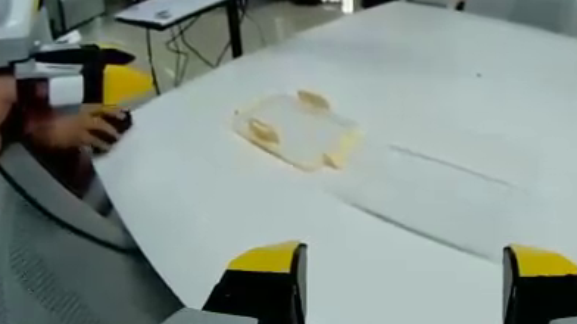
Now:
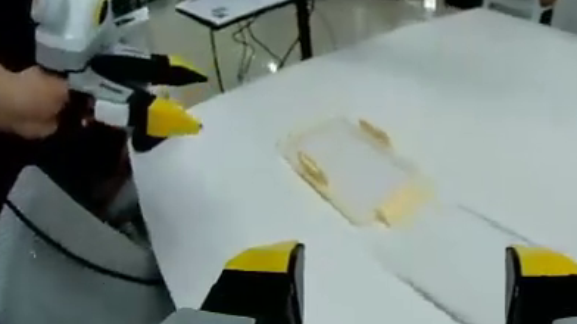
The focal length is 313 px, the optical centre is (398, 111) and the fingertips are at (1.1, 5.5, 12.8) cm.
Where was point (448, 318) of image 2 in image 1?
[405, 232]
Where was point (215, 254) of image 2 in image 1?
[184, 218]
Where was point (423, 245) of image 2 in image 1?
[370, 179]
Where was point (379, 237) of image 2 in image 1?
[328, 177]
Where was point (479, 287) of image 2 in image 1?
[431, 207]
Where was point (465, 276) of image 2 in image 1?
[417, 199]
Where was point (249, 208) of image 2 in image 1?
[209, 175]
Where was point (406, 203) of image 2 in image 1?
[350, 150]
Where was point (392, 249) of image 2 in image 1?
[342, 185]
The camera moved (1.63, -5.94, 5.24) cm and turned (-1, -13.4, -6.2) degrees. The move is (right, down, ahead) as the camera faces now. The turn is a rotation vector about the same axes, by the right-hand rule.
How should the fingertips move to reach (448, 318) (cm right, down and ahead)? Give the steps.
Match in image 1: (405, 232)
Lens distortion: too large to triangulate
Depth by eye ≈ 21.2 cm
Right of the camera ≈ 4.0 cm
Down from the camera ≈ 16.9 cm
Offset = (right, down, depth) − fingertips = (4.0, 16.9, 21.2) − (1.1, 5.5, 12.8) = (2.9, 11.4, 8.4) cm
Is that point where the fingertips would close? no
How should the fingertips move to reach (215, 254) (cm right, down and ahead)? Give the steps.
Match in image 1: (184, 218)
Lens distortion: too large to triangulate
Depth by eye ≈ 24.7 cm
Right of the camera ≈ -18.1 cm
Down from the camera ≈ 14.1 cm
Offset = (right, down, depth) − fingertips = (-18.1, 14.1, 24.7) − (1.1, 5.5, 12.8) = (-19.2, 8.6, 11.9) cm
Is that point where the fingertips would close? no
